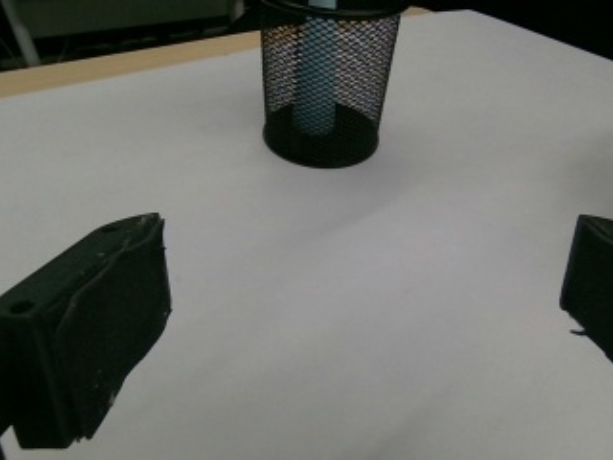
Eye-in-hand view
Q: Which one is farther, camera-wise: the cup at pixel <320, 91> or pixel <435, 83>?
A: Pixel <435, 83>
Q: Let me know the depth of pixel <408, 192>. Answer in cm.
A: 26 cm
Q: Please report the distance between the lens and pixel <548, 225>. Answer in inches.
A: 10 in
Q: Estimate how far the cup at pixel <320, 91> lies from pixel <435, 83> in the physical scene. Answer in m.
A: 0.20 m
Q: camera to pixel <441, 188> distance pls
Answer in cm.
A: 27 cm
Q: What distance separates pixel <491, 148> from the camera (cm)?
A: 31 cm
